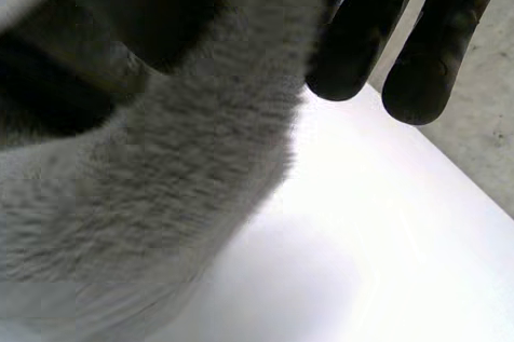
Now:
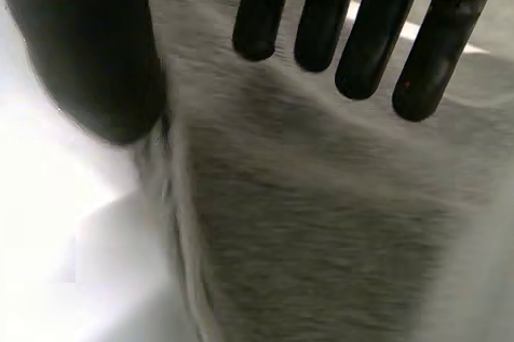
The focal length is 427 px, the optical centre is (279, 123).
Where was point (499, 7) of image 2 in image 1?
[458, 117]
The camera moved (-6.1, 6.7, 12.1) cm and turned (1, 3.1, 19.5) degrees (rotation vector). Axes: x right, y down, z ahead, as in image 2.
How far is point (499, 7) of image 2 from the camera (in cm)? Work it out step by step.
In image 1: (458, 117)
Lens distortion: small
Corrected for the turn = (458, 117) rotated by (-1, -3.1, -19.5) degrees = (421, 70)
Disparity in x = 421 - 499 = -78 px
Pixels from centre = 421 - 279 = 142 px
Depth = (focal length × move right - pixels from centre × move ahead) / disparity = (427 × (-6.1) - 142 × 12.1) / (-78) = (-2604.7 - 1718.2) / (-78) = -4322.9 / (-78) = 55.4 cm
